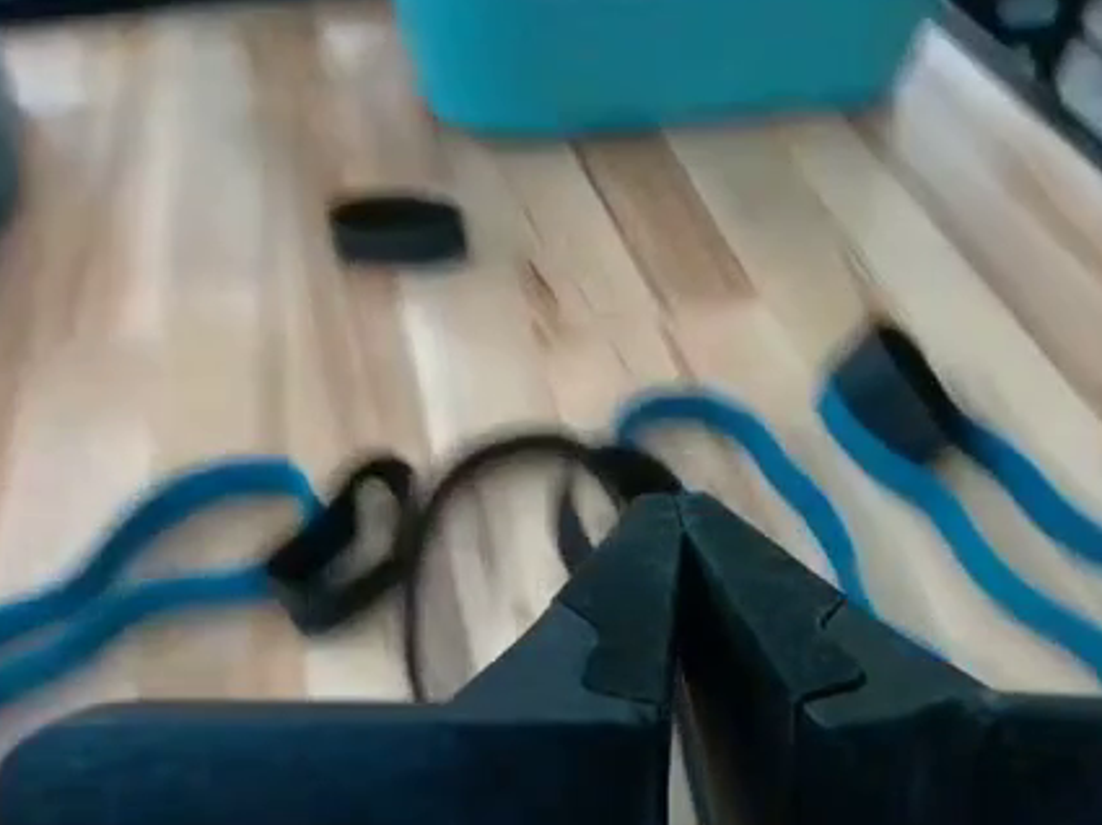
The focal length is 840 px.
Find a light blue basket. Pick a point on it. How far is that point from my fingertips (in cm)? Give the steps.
Where the fingertips would meet: at (682, 536), depth ≈ 11.0 cm
Light blue basket: at (636, 47), depth ≈ 35.1 cm
Forward = object depth − fingertip depth = 35.1 − 11.0 = 24.1 cm
Right of the fingertips ≈ 0.3 cm
Down from the fingertips ≈ -16.2 cm
Distance = √(forward² + right² + down²) = √(24.1² + 0.3² + (-16.2)²) = 29.0 cm
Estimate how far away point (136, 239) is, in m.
0.34
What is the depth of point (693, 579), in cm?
8.6
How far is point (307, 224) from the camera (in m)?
0.35
